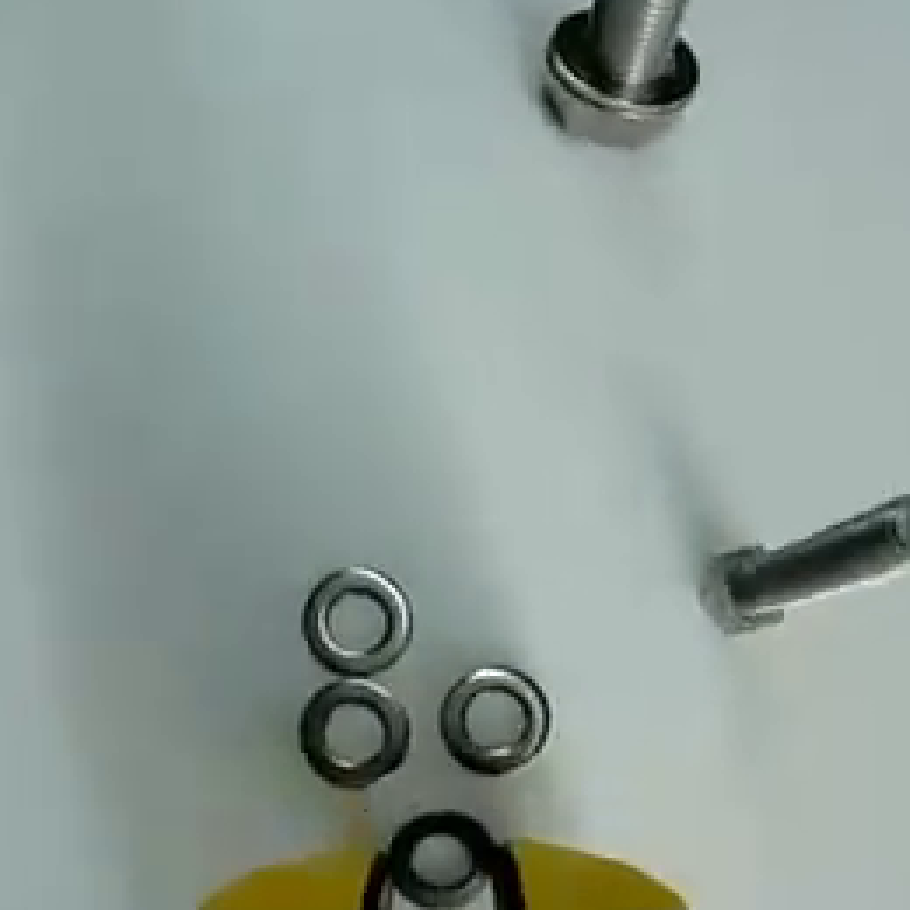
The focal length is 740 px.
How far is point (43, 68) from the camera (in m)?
0.168
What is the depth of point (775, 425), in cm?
13.8
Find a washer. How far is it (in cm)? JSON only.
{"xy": [351, 582], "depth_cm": 13.3}
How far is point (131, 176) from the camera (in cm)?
15.6
